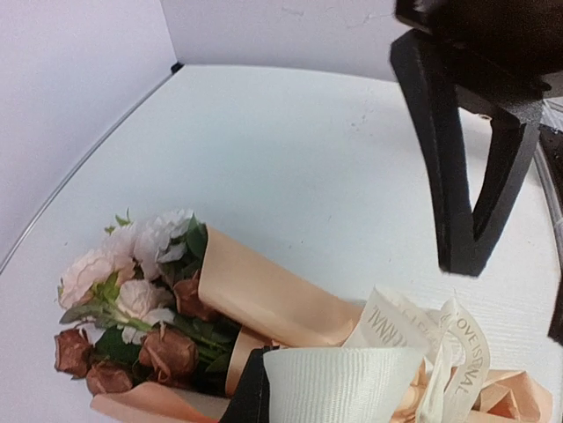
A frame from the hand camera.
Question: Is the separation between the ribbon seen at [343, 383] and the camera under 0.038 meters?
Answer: nope

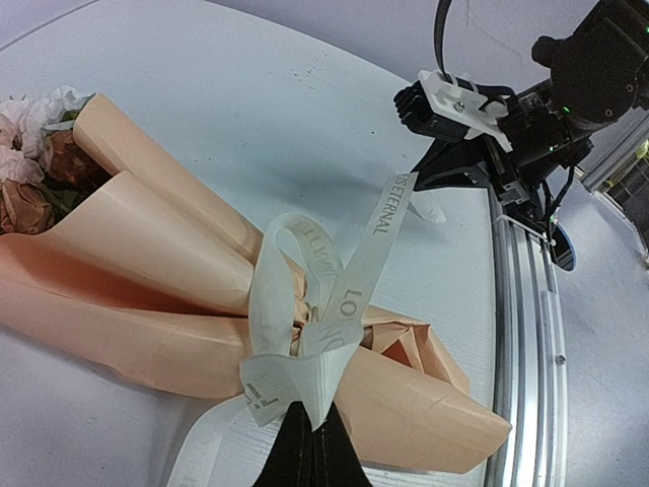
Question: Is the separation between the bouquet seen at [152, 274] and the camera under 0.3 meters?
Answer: yep

